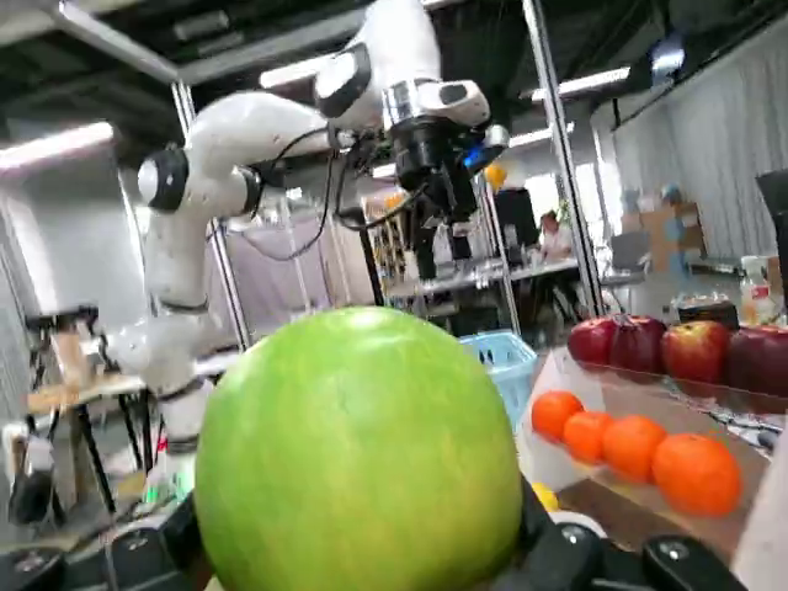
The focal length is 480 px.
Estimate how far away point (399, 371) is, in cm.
10.3
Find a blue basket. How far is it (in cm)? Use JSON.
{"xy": [501, 353], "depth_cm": 108.2}
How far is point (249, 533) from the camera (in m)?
0.093
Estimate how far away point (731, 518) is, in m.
0.447
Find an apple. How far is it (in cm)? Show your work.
Location: (589, 344)
Edges: (586, 363), (594, 318)
Span in the image = √((594 - 586)² + (363 - 318)²) = 46 px
Physical span ≈ 6.5 cm
Depth = focal length × physical span / span in the image = 480 × 6.5 / 46 = 67.8 cm
